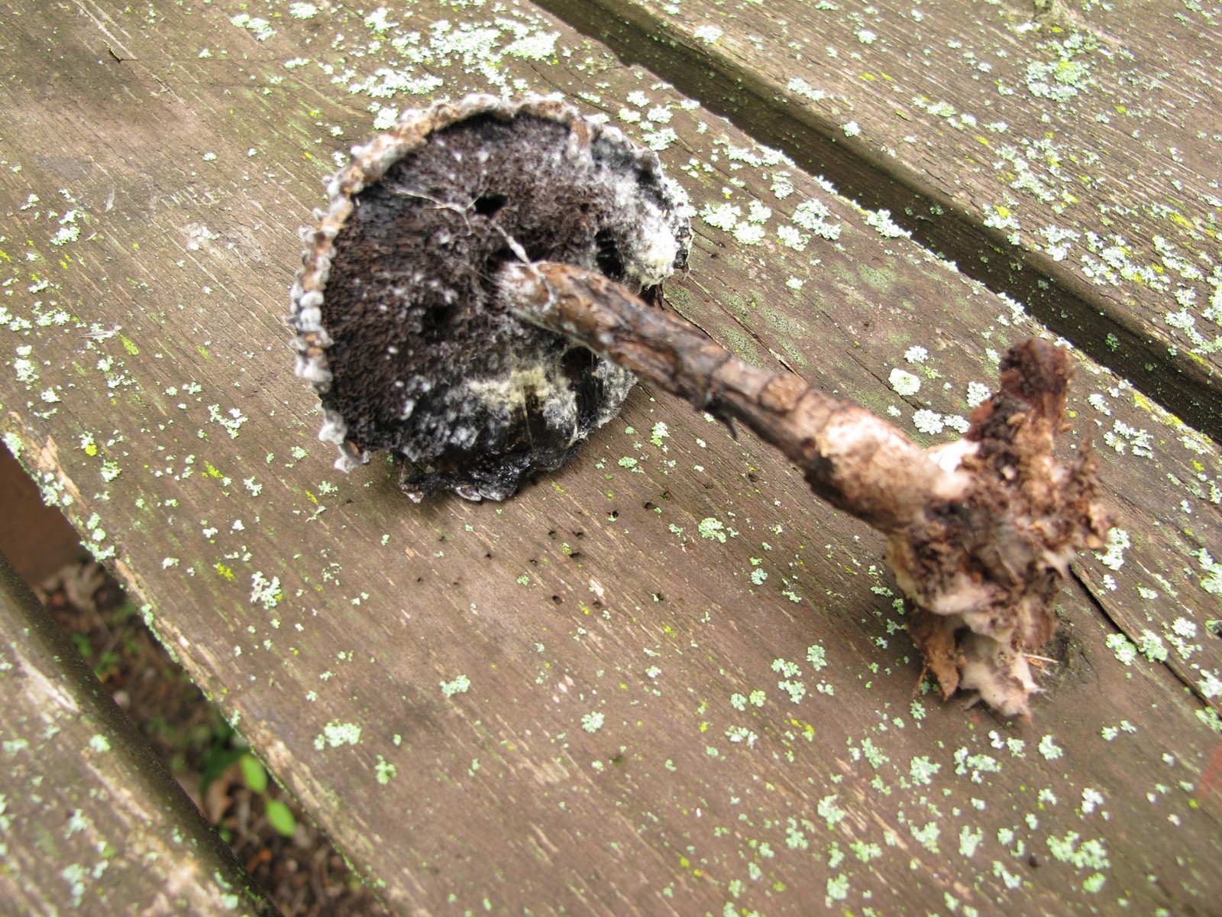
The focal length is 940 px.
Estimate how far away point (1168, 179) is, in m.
0.221
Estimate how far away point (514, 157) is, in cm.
16.3
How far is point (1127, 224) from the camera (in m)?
0.215
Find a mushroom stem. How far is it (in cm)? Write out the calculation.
Location: (875, 474)
Edge pixels: (504, 268), (1061, 576)
Apparent size = sqrt((1061 - 504)^2 + (576 - 268)^2) = 636 px
Real size: about 10.3 cm
Depth = focal length * real size / apparent size = 940 * 10.3 / 636 = 15.2 cm
